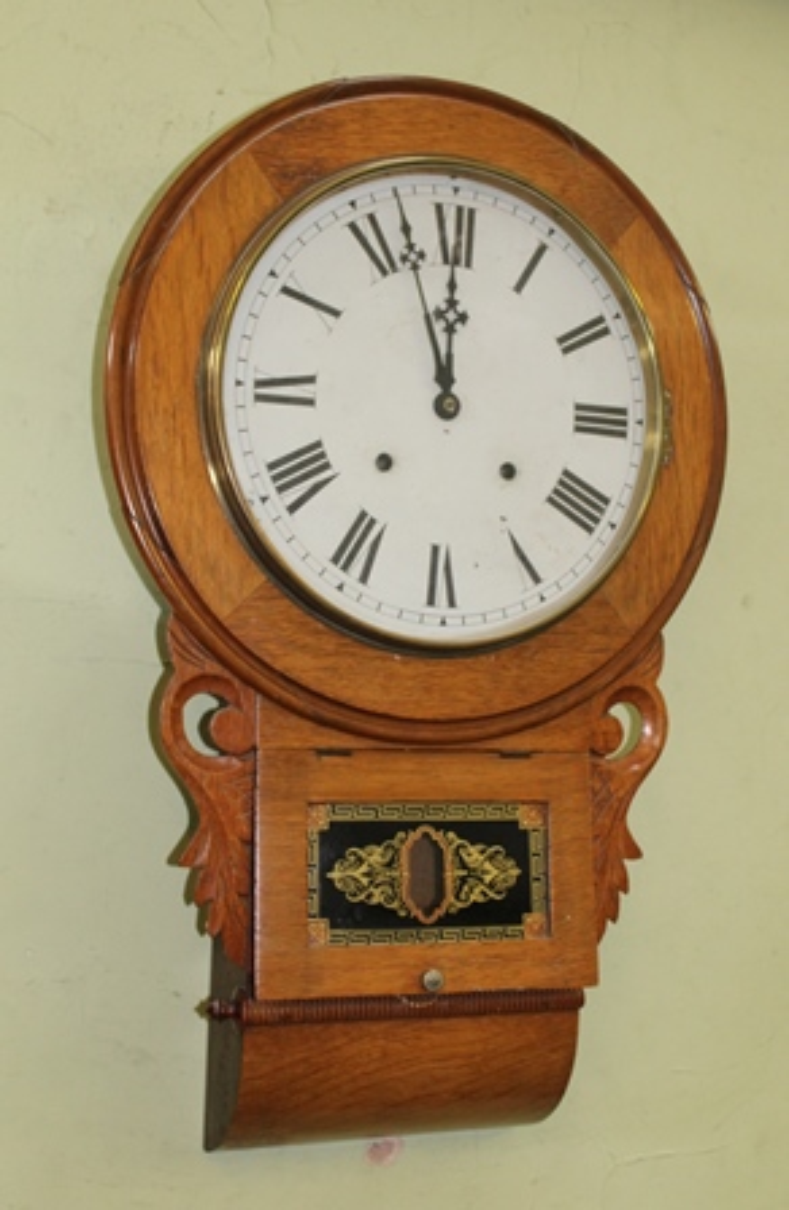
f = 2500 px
The point at x=547, y=492 and the decorative inlaid panel near x=428, y=873 are 0.8 feet apart.
In this image, the depth of the carved wooden scroll near x=214, y=787 is roughly 5.0 feet.
The white enamel dial near x=433, y=406 is at a depth of 5.2 feet.
From the viewpoint of this photo, the oak clock case is 5.2 feet away.
The depth of the point at x=514, y=725 is 5.2 feet.
The curved wooden base lies at roughly 5.1 feet from the camera.
The estimated depth of the decorative inlaid panel from the camera is 5.1 feet.
The point at x=322, y=239 lies at roughly 5.2 feet from the camera.
